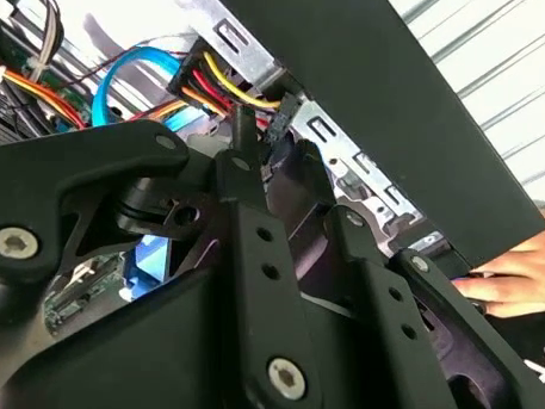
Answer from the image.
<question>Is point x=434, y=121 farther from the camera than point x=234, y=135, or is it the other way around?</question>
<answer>point x=434, y=121</answer>
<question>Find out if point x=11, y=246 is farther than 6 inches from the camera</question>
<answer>no</answer>
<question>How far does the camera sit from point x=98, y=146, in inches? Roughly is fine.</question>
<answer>4</answer>
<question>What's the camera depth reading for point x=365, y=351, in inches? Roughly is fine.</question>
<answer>3</answer>
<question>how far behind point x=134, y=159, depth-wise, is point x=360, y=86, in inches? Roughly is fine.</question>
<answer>2</answer>
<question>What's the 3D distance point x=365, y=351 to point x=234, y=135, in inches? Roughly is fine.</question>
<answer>3</answer>
